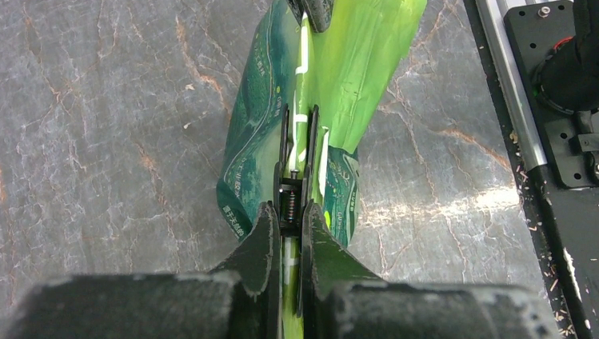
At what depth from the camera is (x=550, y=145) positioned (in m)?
0.327

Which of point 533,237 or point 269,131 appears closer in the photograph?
point 269,131

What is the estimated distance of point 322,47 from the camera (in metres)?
0.188

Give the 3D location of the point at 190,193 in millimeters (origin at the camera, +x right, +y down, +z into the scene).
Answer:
(-113, 24, 358)

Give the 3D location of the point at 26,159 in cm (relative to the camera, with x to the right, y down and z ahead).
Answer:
(-31.0, -1.1, 38.7)

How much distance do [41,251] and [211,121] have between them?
22.3cm

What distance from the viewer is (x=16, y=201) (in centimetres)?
37.4

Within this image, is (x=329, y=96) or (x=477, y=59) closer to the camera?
(x=329, y=96)

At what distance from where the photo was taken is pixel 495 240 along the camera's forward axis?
1.044 feet

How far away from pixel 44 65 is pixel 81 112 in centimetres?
9.0

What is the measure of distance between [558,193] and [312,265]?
1.116ft

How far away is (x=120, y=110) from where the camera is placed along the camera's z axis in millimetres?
392

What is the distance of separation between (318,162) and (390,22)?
4.60 inches

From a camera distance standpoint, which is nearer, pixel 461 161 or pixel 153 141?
pixel 461 161

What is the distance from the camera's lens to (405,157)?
346 millimetres

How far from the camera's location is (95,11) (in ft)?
1.424

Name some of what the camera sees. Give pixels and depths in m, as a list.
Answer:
- green bag (361, 47): 0.217 m

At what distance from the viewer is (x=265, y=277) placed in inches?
2.92
